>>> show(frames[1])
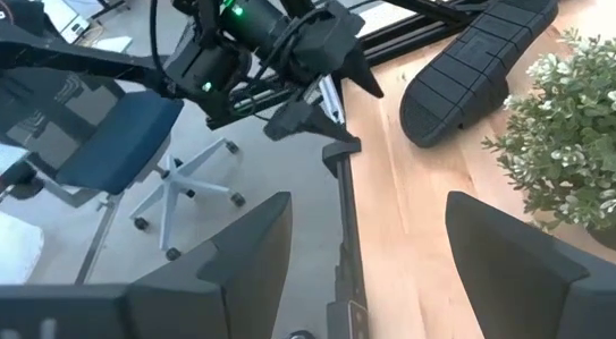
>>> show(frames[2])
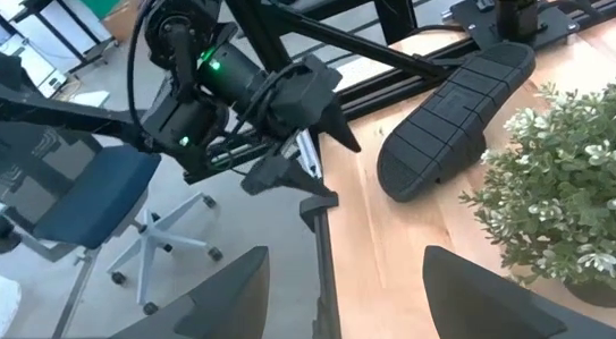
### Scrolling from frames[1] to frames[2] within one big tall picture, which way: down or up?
up

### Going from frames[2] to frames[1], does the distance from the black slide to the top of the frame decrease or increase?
decrease

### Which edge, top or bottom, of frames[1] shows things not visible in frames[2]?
bottom

